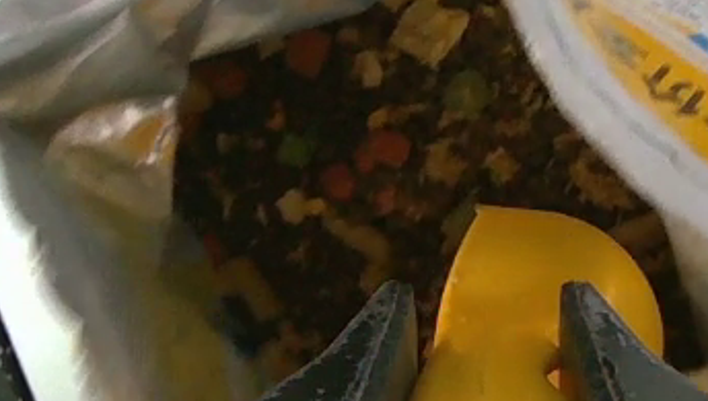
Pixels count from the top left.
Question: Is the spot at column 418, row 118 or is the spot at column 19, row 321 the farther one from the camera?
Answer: Looks like the spot at column 19, row 321.

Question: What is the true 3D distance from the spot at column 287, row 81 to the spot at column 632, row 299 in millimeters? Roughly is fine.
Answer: I'd say 163 millimetres.

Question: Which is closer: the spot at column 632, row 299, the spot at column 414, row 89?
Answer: The spot at column 632, row 299 is closer to the camera.

